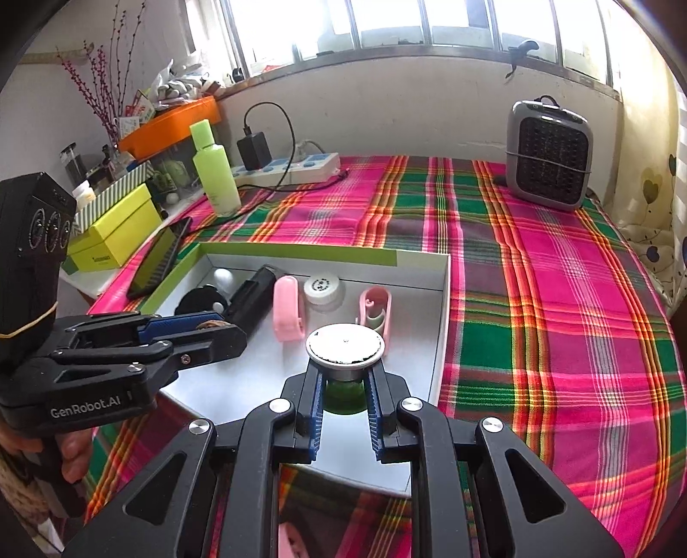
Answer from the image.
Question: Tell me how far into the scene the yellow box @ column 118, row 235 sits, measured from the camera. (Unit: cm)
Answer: Looks like 34 cm.

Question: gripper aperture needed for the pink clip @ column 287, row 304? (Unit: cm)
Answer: About 2 cm across.

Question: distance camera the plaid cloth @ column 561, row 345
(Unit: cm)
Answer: It's 14 cm away.

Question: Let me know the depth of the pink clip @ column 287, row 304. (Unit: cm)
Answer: 18 cm or so.

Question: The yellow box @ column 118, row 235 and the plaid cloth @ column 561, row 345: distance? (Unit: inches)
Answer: My estimate is 24 in.

